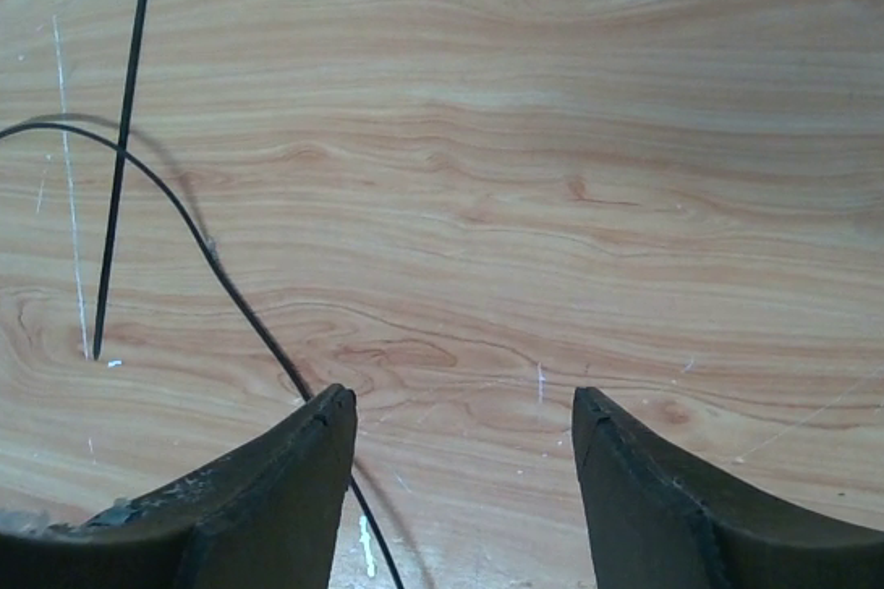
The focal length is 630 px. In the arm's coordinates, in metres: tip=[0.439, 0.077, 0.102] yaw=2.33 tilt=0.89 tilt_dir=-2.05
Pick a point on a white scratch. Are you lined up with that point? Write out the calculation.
White scratch: at (70, 175)
Spot straight below the gripper: (537, 362)
Gap right in the picture ≈ -0.237 m
Gap up in the picture ≈ 0.083 m
Picture right, in the arm's axes = (cos(yaw), sin(yaw)) = (cos(2.33), sin(2.33)) = (-0.688, 0.725)
Picture up, in the arm's axes = (-sin(yaw), cos(yaw)) = (-0.725, -0.688)
Move = gap right × picture right + gap up × picture up = -0.237 × (-0.688, 0.725) + 0.083 × (-0.725, -0.688) = (0.103, -0.229) m
Goal = tip + move = (0.439, 0.077) + (0.103, -0.229) = (0.542, -0.152) m
Distance to move = √(0.103² + (-0.229)²) = 0.251 m
Lined up (within 0.02 m)? 0.251 ≥ 0.02, so no
